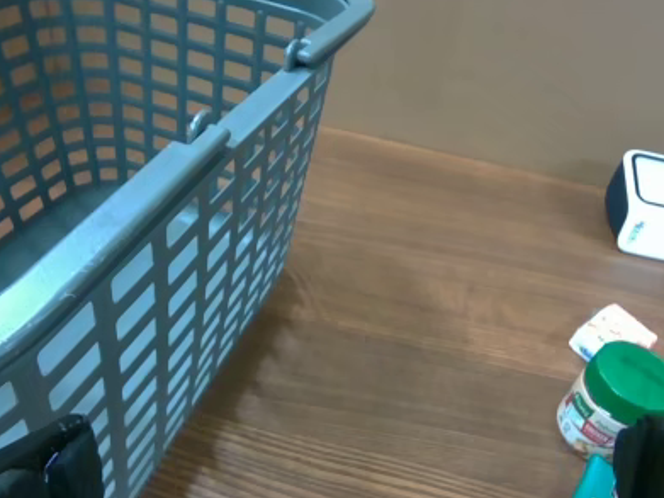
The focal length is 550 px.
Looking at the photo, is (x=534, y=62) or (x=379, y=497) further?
(x=534, y=62)

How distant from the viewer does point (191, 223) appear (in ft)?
0.88

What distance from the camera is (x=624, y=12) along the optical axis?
64.3 centimetres

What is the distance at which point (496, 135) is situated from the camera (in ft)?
2.55

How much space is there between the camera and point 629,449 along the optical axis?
9.4 centimetres

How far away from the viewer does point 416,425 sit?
450 mm

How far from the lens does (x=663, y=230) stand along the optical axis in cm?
64.3

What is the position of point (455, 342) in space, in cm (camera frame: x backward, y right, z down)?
(-52.6, 12.0, 9.0)

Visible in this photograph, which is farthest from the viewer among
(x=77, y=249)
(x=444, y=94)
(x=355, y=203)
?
(x=444, y=94)

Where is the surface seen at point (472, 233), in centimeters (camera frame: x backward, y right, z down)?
(-66.2, 17.2, -1.9)

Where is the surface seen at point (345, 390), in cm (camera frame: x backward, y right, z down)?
(-46.8, 1.2, 12.0)

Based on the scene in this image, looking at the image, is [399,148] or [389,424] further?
[399,148]

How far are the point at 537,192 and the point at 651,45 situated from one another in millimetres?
229

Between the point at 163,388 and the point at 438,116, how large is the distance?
0.59 metres

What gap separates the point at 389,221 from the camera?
2.161 feet

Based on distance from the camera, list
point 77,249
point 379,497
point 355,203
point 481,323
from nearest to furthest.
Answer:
point 77,249
point 379,497
point 481,323
point 355,203

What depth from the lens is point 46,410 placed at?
19.6 centimetres

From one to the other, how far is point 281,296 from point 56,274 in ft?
1.28

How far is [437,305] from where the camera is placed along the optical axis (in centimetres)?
56.1

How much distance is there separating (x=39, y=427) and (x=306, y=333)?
1.064ft

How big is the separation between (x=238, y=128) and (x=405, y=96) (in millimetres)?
579
